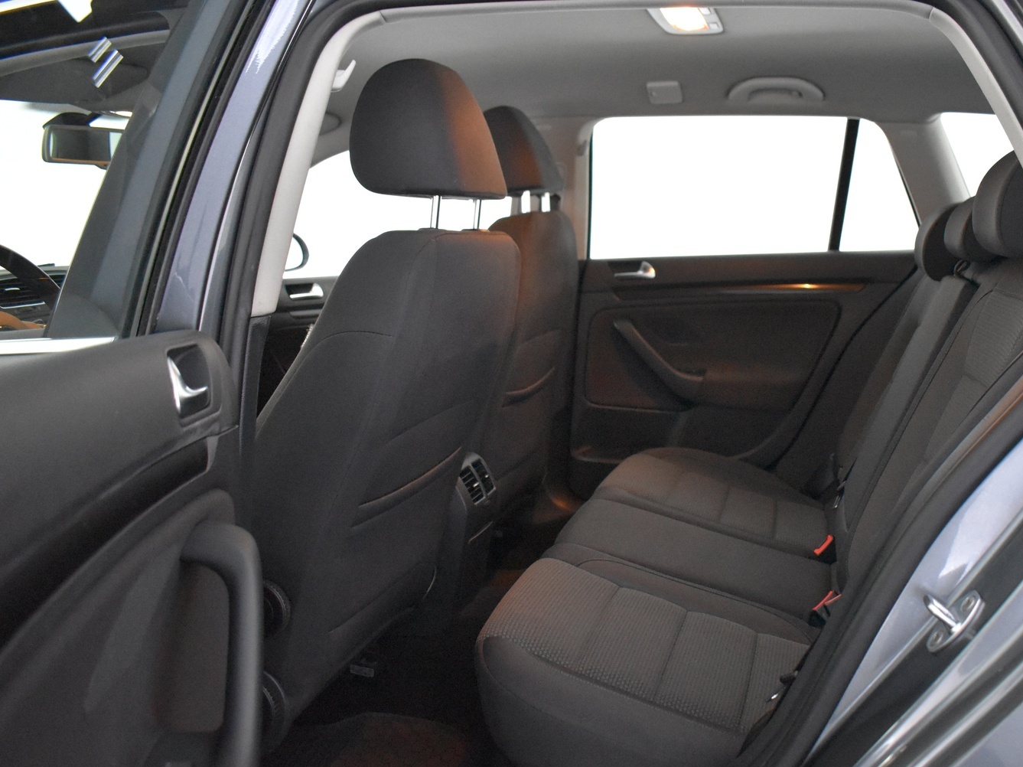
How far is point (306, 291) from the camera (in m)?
2.590
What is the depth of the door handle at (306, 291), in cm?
260.8
